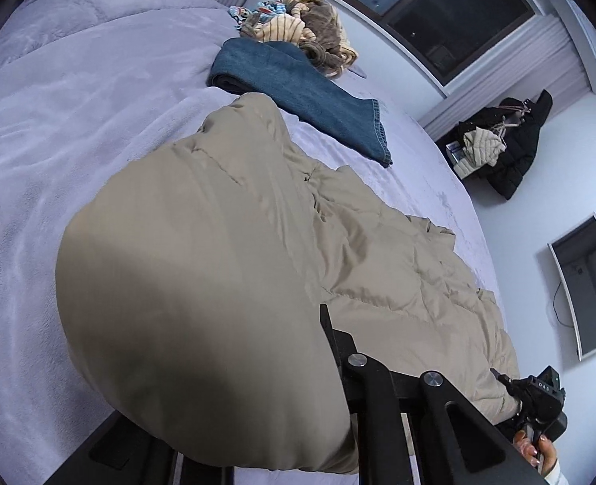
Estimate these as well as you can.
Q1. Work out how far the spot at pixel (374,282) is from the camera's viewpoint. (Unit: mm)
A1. 190 millimetres.

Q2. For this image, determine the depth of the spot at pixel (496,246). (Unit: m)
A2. 1.382 metres.

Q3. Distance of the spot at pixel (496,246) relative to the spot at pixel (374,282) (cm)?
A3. 183.0 centimetres.

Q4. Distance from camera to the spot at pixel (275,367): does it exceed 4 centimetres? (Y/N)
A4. Y.

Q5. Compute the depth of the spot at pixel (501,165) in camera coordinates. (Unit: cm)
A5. 128.9 centimetres.

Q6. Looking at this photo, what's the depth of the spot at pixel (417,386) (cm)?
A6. 6.7 centimetres.

